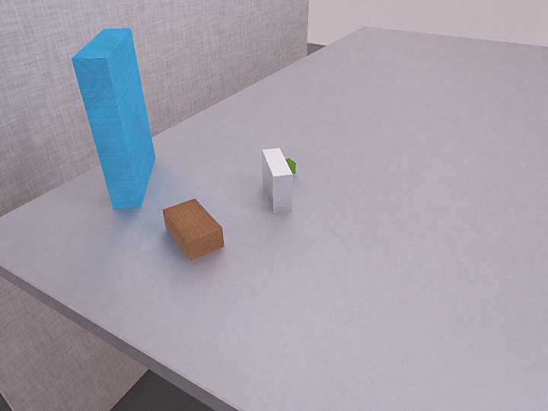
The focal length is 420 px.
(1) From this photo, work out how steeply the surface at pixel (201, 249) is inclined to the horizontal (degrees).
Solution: 90
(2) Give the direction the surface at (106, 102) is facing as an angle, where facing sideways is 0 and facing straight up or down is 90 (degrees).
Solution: 0
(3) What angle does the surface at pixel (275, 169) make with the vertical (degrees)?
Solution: 89
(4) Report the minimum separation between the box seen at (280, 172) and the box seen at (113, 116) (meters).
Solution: 0.180
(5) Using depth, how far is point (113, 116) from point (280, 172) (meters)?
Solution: 0.224
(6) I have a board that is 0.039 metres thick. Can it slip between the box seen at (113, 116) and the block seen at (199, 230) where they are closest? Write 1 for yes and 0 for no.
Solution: 1
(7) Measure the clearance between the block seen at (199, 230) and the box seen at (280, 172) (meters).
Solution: 0.092
